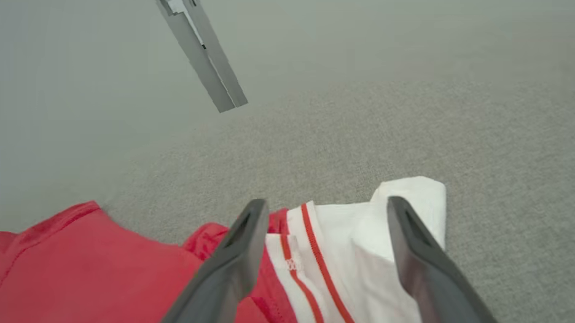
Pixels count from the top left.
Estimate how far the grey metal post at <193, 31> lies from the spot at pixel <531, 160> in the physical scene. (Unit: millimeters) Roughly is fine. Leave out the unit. 640
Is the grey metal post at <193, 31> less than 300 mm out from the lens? no
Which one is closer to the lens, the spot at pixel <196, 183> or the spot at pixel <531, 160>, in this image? spot at pixel <531, 160>
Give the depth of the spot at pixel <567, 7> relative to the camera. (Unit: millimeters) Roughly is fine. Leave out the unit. 589
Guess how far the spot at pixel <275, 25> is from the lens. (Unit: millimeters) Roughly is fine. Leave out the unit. 629
